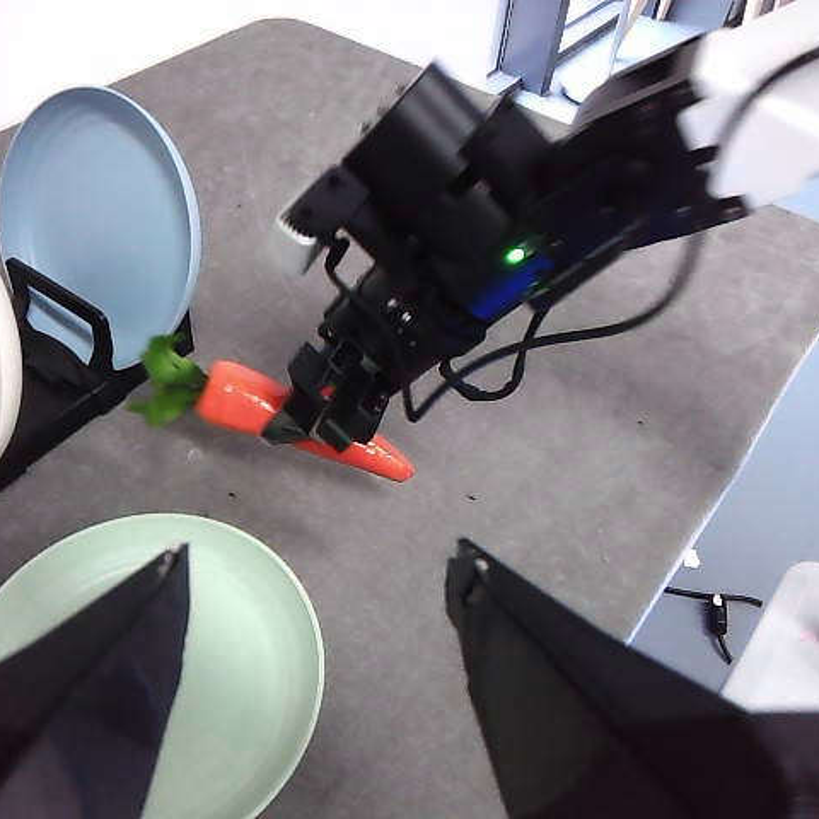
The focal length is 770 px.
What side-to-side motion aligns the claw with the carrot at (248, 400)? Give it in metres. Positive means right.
-0.048
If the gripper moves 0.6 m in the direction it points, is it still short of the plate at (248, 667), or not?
No
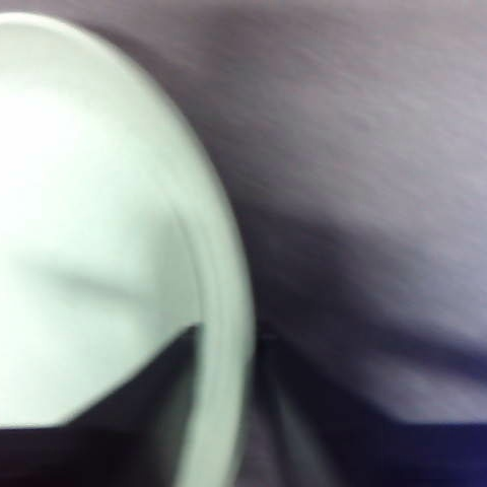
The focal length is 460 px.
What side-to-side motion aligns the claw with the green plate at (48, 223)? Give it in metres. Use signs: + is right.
-0.066
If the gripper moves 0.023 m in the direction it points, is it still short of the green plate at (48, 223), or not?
Yes
